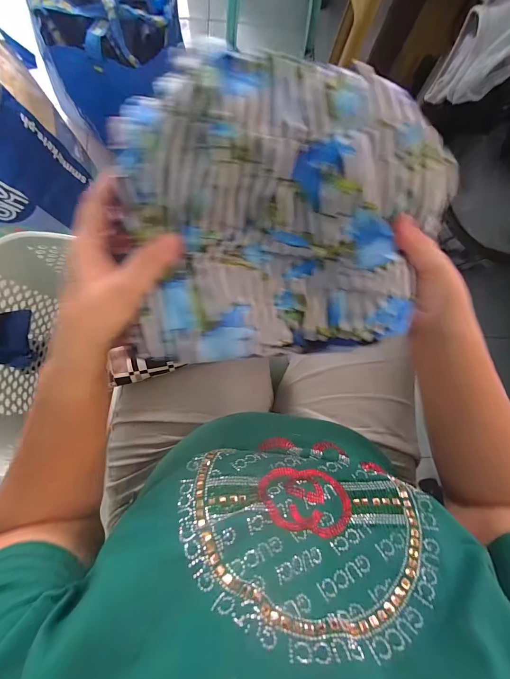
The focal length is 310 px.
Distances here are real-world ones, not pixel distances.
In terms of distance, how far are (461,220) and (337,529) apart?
2.876 ft

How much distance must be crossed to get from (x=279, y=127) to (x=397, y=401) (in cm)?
38.4

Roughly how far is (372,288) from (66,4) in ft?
2.978

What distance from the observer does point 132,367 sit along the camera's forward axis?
41.5 cm

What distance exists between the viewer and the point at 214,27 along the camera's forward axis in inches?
44.81

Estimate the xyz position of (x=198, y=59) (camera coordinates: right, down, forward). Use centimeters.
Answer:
(-3.6, -18.1, 19.9)

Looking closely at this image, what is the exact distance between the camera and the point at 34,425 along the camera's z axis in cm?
26.3

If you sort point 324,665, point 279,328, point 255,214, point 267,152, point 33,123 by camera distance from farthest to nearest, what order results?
point 33,123
point 279,328
point 255,214
point 267,152
point 324,665

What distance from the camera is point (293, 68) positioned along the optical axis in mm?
208

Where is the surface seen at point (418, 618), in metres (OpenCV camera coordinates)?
(0.099, 0.169, 0.186)

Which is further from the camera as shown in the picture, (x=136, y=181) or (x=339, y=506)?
(x=339, y=506)

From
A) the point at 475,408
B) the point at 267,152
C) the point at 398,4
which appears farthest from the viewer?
the point at 398,4

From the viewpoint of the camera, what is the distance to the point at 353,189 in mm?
210

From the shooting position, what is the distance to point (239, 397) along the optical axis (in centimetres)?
48.2

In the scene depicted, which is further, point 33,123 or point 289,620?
point 33,123

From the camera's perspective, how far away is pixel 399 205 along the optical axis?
0.758ft

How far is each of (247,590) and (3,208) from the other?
3.073ft

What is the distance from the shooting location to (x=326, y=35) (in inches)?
47.74

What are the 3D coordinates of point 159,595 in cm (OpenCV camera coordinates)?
(-5.4, 14.4, 17.3)

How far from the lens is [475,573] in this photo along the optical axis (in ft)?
0.652

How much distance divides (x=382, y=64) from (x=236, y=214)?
2.444 ft

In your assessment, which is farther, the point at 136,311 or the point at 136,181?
the point at 136,311

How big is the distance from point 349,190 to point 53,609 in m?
0.321
